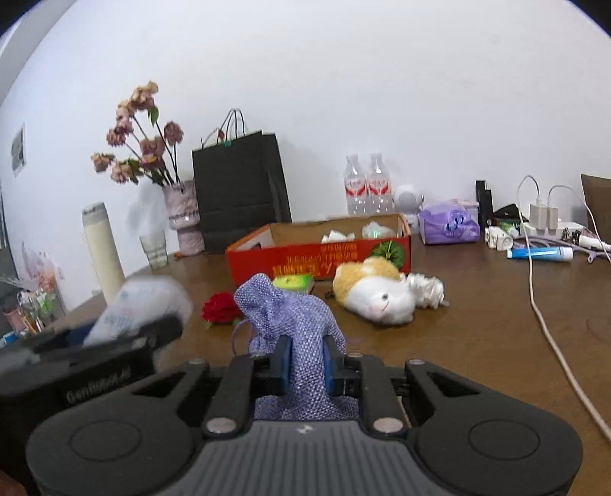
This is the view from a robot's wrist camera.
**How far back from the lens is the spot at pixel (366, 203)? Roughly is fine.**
I'd say 741mm.

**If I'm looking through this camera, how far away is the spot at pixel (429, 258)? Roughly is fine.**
Somewhere near 518mm.

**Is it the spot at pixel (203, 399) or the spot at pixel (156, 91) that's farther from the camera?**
The spot at pixel (156, 91) is the farther one.

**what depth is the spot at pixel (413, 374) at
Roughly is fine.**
I'd estimate 81mm.

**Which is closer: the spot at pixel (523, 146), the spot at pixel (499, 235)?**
The nearer one is the spot at pixel (499, 235).

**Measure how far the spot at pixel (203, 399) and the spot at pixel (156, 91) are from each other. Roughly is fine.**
About 791mm apart.

